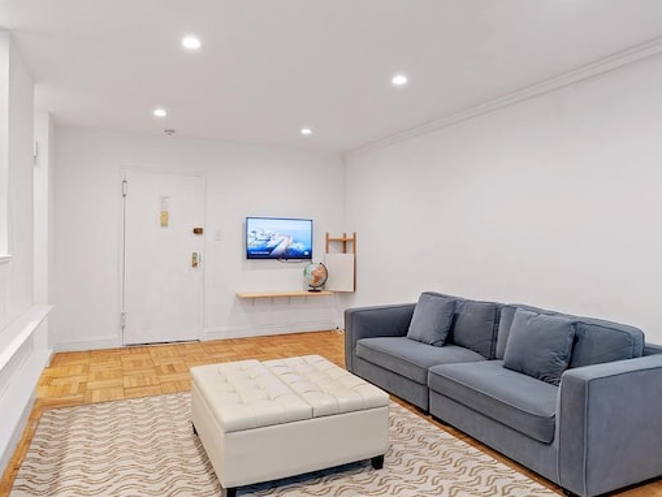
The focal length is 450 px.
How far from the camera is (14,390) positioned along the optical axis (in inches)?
101

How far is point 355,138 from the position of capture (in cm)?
549

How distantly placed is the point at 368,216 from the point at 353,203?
463mm

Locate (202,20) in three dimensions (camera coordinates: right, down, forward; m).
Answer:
(-0.74, -1.31, 2.55)

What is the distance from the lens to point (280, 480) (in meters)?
2.35

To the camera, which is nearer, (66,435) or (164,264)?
(66,435)

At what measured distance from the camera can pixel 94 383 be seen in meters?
3.84

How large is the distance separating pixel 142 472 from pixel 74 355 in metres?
2.91

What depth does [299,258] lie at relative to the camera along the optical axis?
20.1ft

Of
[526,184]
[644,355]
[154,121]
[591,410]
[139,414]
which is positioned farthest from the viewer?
[154,121]

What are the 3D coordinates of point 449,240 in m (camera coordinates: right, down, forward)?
(1.18, -0.08, 4.55)

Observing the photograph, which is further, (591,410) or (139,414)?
(139,414)

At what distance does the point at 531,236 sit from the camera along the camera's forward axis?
146 inches

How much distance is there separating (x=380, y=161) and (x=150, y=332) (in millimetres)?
3506

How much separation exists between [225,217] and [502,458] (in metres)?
4.15

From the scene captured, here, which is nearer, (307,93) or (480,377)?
(480,377)

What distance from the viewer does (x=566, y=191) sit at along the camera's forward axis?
3451 mm

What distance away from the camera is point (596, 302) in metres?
3.23

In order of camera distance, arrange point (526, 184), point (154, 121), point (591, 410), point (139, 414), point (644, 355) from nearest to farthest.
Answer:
1. point (591, 410)
2. point (644, 355)
3. point (139, 414)
4. point (526, 184)
5. point (154, 121)

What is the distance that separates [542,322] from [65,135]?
5.02 m

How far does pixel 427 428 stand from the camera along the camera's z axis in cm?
305

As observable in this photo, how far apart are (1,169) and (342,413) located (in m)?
2.49

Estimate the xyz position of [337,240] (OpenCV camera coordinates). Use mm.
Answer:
(84, -117, 6306)
